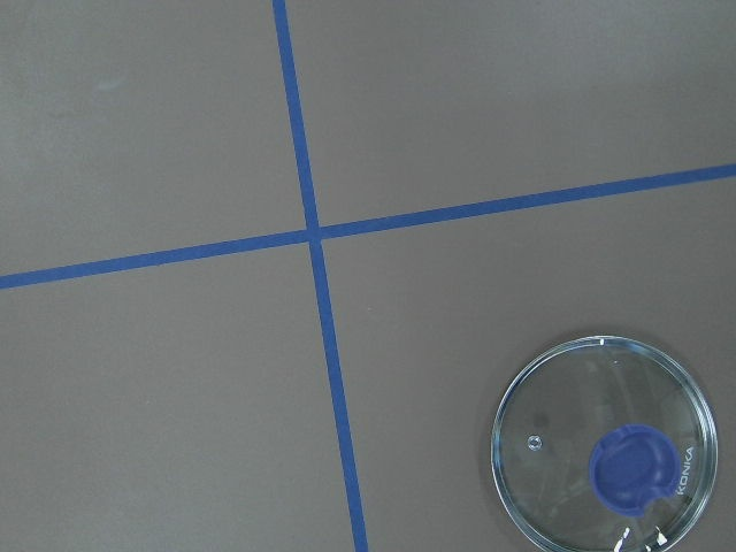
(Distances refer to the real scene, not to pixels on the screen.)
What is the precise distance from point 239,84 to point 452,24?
0.177 meters

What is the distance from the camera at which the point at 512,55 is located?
426 millimetres

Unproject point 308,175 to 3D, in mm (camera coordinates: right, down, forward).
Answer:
(-47, -82, 423)

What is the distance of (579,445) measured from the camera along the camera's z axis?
16.23 inches

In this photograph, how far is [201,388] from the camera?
0.416 meters

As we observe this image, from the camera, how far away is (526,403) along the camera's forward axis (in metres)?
0.414

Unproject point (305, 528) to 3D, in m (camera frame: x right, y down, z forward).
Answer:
(-0.048, 0.193, 0.412)

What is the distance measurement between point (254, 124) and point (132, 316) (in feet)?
0.588

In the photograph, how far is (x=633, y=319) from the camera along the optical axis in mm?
419

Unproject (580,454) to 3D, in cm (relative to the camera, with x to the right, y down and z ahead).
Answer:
(16.4, 13.6, 41.2)

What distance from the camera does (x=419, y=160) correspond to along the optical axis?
1.388 feet

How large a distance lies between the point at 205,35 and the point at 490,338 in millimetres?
331

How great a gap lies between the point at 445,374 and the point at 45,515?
0.330 meters

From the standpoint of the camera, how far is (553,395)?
16.31 inches

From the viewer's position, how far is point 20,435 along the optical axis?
0.414 metres

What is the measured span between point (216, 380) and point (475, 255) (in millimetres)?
225

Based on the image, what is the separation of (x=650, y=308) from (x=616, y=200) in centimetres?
8.9

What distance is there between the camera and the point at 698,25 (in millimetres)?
428
